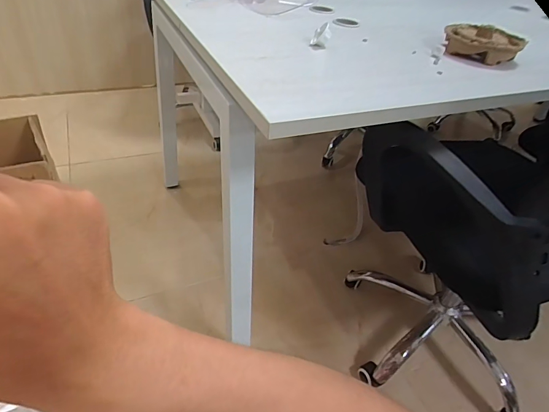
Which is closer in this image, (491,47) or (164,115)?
(491,47)

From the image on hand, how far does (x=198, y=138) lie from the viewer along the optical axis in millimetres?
1793

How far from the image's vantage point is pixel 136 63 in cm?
200.5

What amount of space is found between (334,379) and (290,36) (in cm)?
71.0

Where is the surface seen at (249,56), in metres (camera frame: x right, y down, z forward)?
(-0.045, -0.263, 0.676)

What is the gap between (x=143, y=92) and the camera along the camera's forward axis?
2082mm

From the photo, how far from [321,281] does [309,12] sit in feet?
2.51

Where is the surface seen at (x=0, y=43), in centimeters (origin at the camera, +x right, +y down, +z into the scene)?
(-126.7, -75.2, 177.2)

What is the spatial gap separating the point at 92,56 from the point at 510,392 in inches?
85.44

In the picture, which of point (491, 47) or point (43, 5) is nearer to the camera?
point (491, 47)

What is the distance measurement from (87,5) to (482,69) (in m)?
1.77

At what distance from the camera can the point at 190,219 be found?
1516 mm

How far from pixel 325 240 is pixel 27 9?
1.67m

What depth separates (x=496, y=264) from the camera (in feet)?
2.01

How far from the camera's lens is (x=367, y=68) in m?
0.69

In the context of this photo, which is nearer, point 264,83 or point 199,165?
point 264,83

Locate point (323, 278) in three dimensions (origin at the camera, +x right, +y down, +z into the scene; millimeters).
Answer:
(156, 232, 1219)

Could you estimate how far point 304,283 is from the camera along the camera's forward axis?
1212 millimetres

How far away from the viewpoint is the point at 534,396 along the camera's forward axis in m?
1.10

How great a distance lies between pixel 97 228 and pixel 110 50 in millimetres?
2068

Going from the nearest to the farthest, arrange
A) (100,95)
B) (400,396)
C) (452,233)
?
(452,233) < (400,396) < (100,95)

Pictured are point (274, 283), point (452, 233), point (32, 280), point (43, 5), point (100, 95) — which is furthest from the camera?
point (100, 95)

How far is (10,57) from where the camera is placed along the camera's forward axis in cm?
182.4
